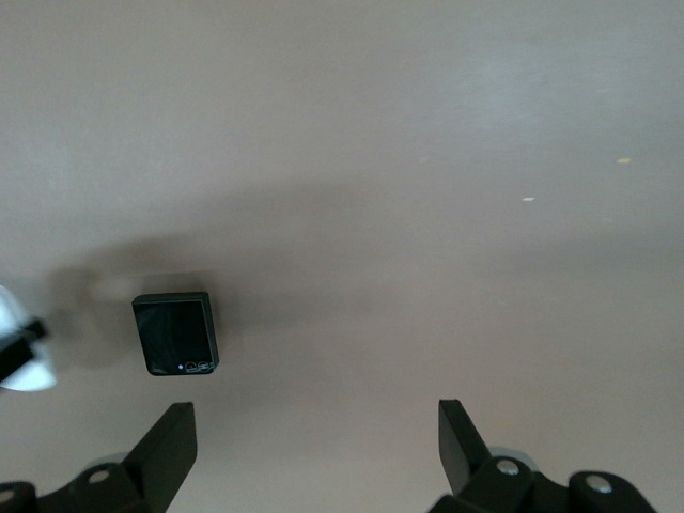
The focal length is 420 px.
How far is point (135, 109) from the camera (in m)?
0.366
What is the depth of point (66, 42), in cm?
35.6
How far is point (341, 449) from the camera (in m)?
0.441
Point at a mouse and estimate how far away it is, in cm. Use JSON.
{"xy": [22, 357], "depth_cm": 39.3}
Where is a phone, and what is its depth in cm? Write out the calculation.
Pixel: (176, 335)
Edges: (169, 292), (182, 375)
Size in the image = √((182 - 169)² + (375 - 292)²) = 84 px
Physical size ≈ 8.5 cm
Distance = focal length · physical size / size in the image = 420 · 8.5 / 84 = 42.5 cm
